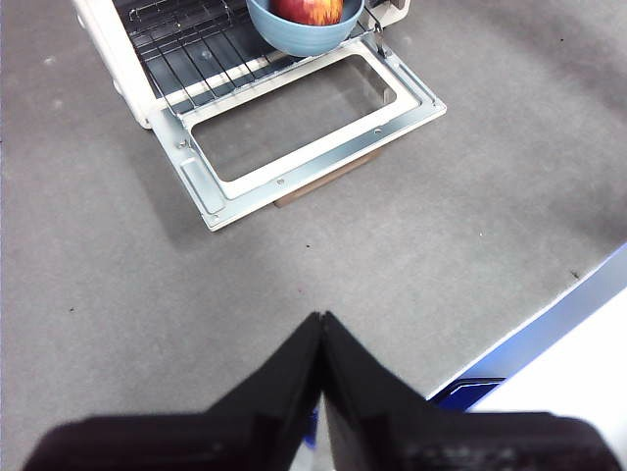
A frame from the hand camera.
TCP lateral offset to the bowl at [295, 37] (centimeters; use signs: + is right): -2.7
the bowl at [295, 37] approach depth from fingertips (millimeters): 383
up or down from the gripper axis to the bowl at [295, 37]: up
